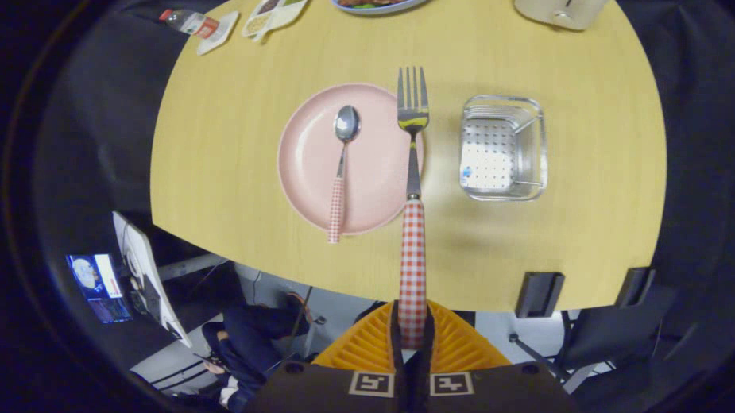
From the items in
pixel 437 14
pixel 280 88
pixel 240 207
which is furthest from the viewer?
pixel 240 207

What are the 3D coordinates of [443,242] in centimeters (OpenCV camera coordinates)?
(9.2, 5.2, 30.1)

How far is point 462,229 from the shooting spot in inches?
11.53

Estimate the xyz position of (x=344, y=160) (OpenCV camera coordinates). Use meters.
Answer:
(-0.031, -0.067, 0.329)

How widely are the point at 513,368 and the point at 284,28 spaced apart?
582 mm

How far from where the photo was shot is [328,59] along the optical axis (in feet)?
1.085

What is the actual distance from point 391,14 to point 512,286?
1.632ft

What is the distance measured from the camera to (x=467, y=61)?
0.268 m

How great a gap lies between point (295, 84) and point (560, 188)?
419 millimetres

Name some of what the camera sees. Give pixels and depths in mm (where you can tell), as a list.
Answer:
- matching checked-handled spoon (340,169): 318 mm
- tabletop (222,141): 408 mm
- steel fork (411,164)
- square wire cutlery holder (504,146)
- round pink plate (307,156): 345 mm

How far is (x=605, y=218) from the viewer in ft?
0.742

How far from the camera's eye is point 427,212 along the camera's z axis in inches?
12.00

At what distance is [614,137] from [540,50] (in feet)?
0.582

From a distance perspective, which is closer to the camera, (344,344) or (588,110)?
(344,344)

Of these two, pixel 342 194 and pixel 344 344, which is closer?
pixel 344 344

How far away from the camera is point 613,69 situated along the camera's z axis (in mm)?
184

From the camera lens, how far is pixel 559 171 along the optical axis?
0.246 m

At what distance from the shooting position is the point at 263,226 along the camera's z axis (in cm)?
38.8
